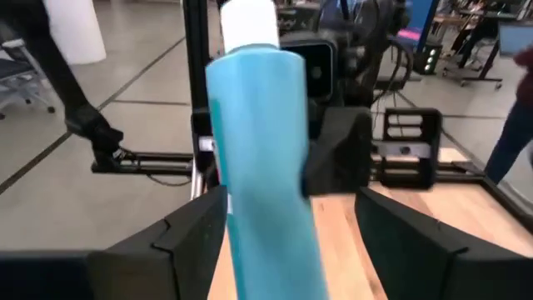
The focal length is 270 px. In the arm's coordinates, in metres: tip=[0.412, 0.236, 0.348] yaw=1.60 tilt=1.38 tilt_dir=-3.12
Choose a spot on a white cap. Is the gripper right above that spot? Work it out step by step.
White cap: pixel (248, 20)
Spot straight below the gripper: (291, 209)
Offset right in the picture ≈ -0.022 m
Offset up in the picture ≈ 0.051 m
Picture right, in the arm's axes = (cos(yaw), sin(yaw)) = (cos(1.60), sin(1.60)) = (-0.029, 1.000)
Picture up, in the arm's axes = (-sin(yaw), cos(yaw)) = (-1.000, -0.029)
Move = offset right * picture right + offset up * picture up = -0.022 * (-0.029, 1.000) + 0.051 * (-1.000, -0.029) = (-0.050, -0.023) m
Goal = tip + move = (0.412, 0.236) + (-0.050, -0.023) = (0.362, 0.213) m
Length of the move = sqrt((-0.050)^2 + (-0.023)^2) = 0.055 m
Lined up (within 0.02 m)? 0.055 >= 0.02, so no
